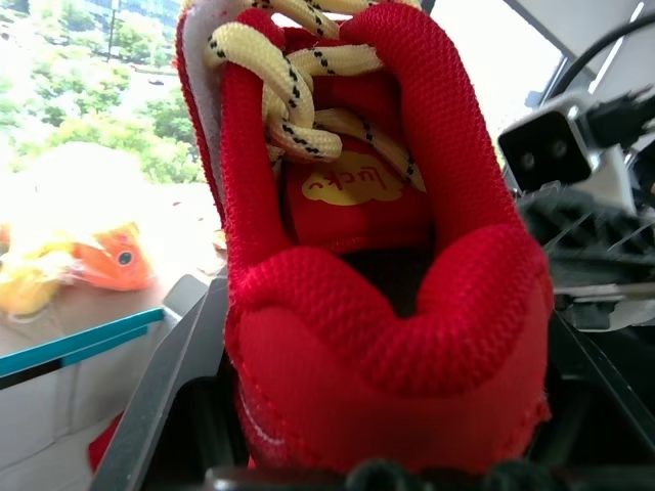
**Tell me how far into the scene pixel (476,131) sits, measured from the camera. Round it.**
Pixel (476,131) sits 6 cm from the camera.

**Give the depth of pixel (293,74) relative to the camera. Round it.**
The z-distance from the camera to pixel (293,74) is 7 cm.

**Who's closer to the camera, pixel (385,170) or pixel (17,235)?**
Between pixel (385,170) and pixel (17,235), the one that comes first in depth is pixel (385,170).

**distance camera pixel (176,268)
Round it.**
The depth of pixel (176,268) is 49 cm.

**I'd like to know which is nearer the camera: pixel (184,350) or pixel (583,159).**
Between pixel (184,350) and pixel (583,159), the one that comes first in depth is pixel (184,350).

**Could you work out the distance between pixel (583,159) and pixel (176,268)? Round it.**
Measured point to point, pixel (583,159) and pixel (176,268) are 43 cm apart.

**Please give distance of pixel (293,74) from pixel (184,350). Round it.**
Pixel (293,74) and pixel (184,350) sit about 5 cm from each other.

